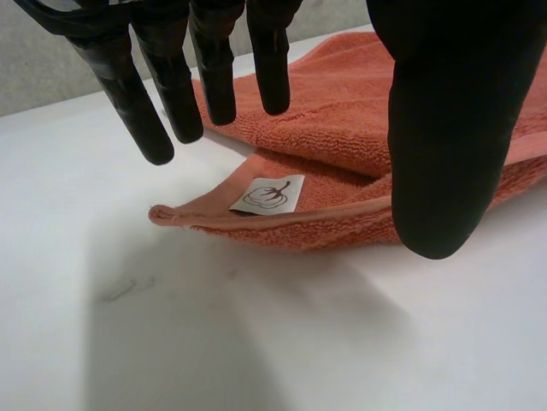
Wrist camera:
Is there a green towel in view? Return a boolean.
False

